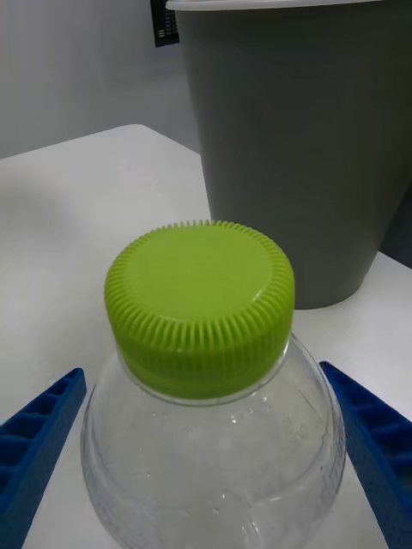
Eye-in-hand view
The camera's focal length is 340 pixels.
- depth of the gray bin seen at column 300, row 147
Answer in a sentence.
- The gray bin seen at column 300, row 147 sits about 8.0 inches away.
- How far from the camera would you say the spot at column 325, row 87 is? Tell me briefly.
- Close to 6.9 inches.
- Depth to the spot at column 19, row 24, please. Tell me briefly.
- 48.3 inches or so.
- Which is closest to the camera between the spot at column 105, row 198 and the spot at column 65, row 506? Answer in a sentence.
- I'd say the spot at column 65, row 506.
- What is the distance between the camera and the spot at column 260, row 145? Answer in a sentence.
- Its depth is about 8.5 inches.
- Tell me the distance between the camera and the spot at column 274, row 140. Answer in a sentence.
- That's 8.2 inches.
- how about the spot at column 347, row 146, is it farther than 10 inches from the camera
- No
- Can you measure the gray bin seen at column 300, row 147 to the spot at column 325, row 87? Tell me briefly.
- 1.4 inches or so.
